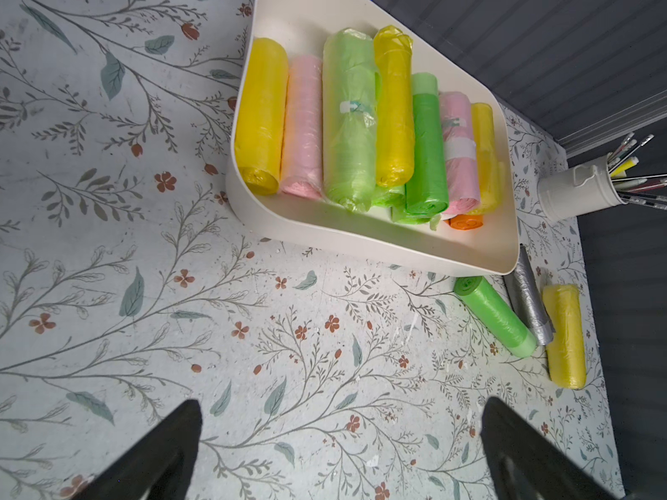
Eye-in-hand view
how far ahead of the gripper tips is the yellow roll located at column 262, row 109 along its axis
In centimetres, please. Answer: 21.1 centimetres
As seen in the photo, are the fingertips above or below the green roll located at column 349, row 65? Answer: Below
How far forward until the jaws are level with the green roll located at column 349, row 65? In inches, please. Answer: 9.1 inches
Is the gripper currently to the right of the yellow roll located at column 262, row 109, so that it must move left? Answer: Yes
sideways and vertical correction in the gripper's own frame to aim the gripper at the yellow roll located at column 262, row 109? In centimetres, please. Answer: Left 6.7 centimetres / up 8.0 centimetres
